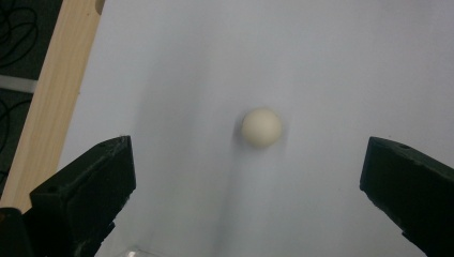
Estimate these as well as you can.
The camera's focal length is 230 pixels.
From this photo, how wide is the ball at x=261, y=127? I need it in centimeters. 3.9 centimeters.
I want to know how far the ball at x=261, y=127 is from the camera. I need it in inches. 8.6 inches.
